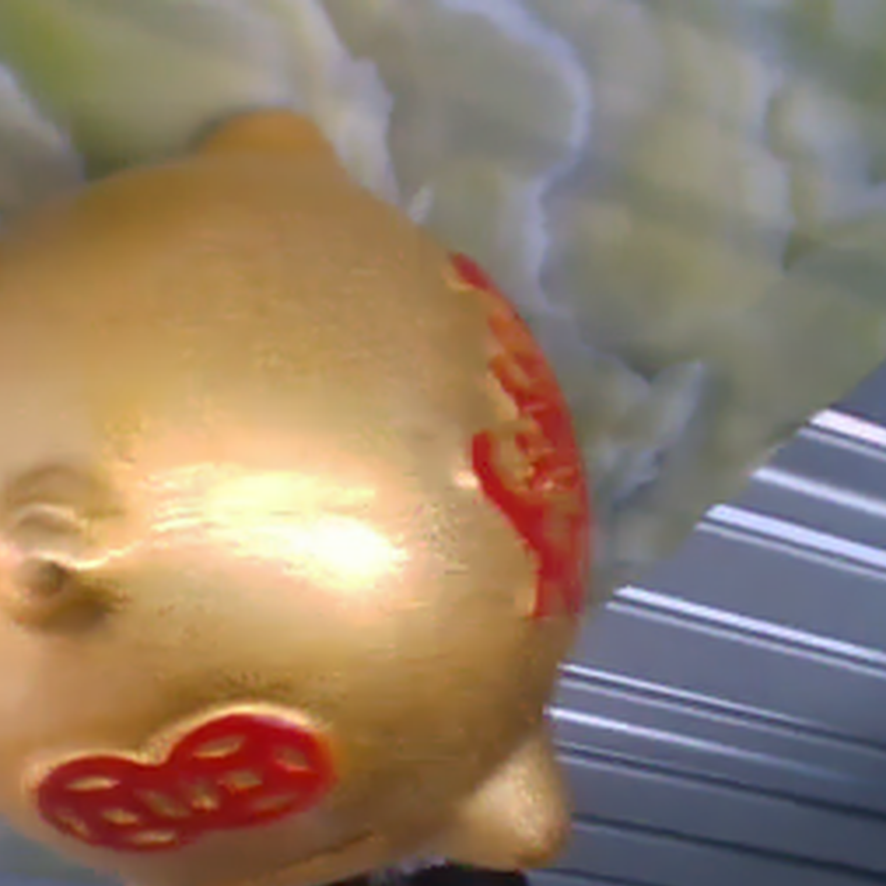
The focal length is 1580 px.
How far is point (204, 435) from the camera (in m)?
0.228
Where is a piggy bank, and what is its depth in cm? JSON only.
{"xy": [201, 513], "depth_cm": 22.8}
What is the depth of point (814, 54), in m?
0.287
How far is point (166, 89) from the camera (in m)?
0.286
